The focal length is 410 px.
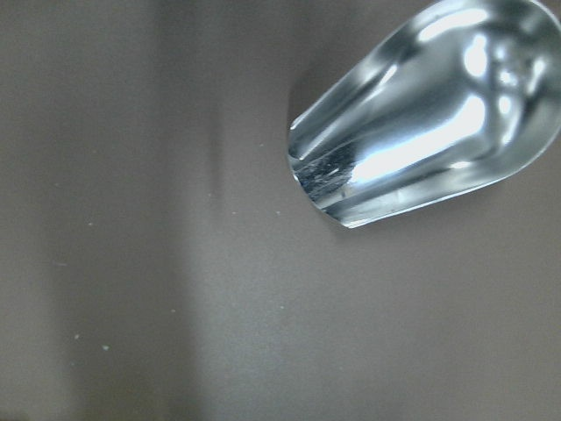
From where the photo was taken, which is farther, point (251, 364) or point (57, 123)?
point (251, 364)

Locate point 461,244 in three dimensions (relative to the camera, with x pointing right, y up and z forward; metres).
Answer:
(0.115, -0.022, 0.259)

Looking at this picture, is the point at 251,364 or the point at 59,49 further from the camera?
the point at 251,364

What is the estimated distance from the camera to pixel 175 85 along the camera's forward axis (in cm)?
23.2

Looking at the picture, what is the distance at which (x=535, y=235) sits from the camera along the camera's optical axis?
0.260 metres

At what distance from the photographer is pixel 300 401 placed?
0.277 m

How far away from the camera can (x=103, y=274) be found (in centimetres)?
25.3

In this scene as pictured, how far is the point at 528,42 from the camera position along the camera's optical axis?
0.660 ft

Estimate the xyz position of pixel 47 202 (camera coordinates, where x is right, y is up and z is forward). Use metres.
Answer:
(-0.140, 0.004, 0.242)

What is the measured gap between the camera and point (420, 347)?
273 mm

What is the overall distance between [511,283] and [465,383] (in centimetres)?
7.7

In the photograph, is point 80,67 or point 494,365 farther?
point 494,365

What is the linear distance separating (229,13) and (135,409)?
0.258 metres

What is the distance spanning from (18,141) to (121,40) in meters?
0.084

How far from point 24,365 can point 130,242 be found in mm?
111

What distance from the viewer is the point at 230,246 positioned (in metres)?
0.253

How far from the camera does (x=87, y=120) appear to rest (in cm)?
23.4

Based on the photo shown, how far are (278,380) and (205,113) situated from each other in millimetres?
180

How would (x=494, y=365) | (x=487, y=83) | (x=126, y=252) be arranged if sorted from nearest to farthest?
1. (x=487, y=83)
2. (x=126, y=252)
3. (x=494, y=365)

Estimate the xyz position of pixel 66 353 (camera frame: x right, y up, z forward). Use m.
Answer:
(-0.140, -0.094, 0.263)

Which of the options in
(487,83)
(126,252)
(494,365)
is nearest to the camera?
(487,83)

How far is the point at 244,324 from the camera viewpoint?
0.865ft

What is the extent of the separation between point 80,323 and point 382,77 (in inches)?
9.28
